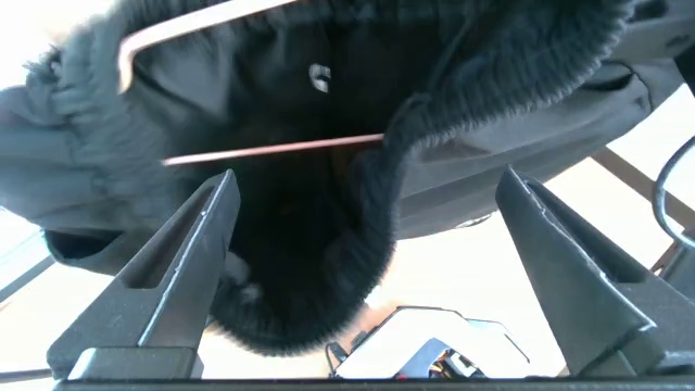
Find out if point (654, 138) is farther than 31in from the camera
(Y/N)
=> Y
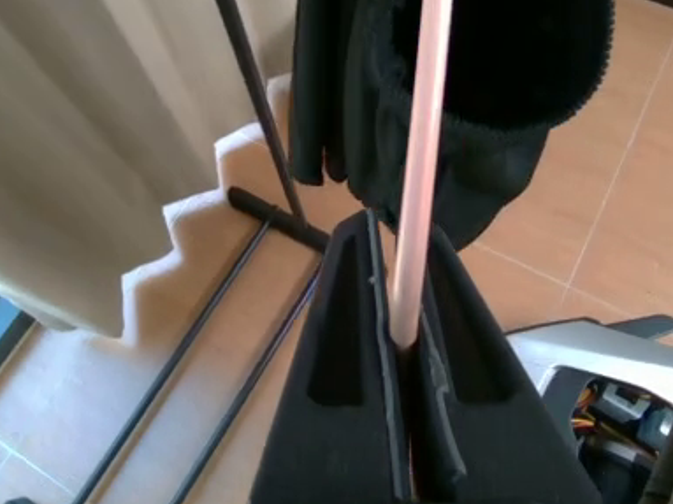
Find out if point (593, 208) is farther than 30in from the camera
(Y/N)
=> Y
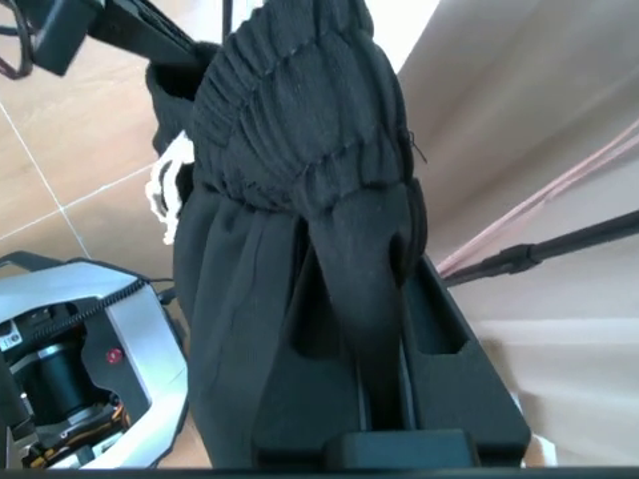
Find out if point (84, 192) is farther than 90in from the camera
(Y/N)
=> N
